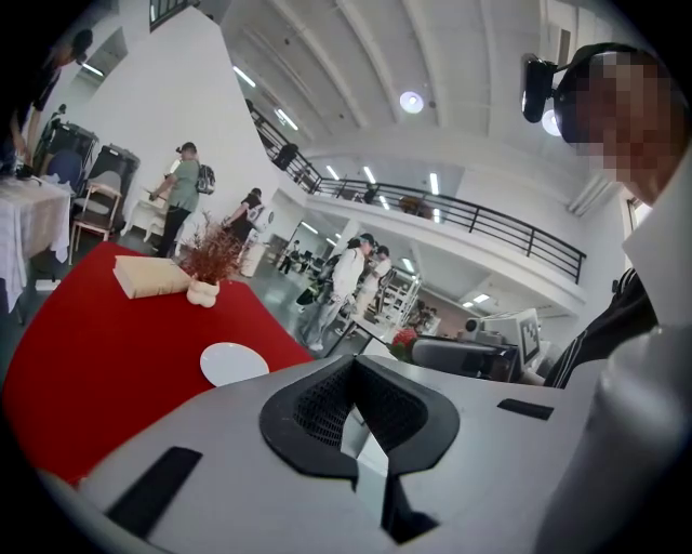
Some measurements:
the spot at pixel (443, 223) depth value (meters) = 3.31
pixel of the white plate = (234, 364)
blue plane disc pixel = No blue plane disc in view
